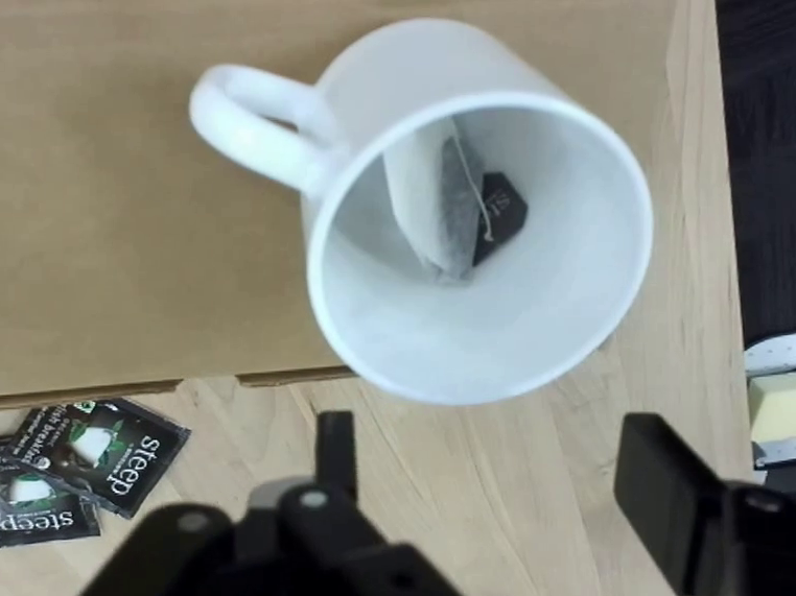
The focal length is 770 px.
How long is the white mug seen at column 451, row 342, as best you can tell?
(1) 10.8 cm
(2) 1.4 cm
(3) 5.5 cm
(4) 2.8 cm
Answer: (1)
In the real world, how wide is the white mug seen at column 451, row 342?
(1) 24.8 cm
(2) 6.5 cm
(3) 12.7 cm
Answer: (2)
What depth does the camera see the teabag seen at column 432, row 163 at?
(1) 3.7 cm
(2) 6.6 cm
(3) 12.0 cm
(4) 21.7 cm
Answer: (4)
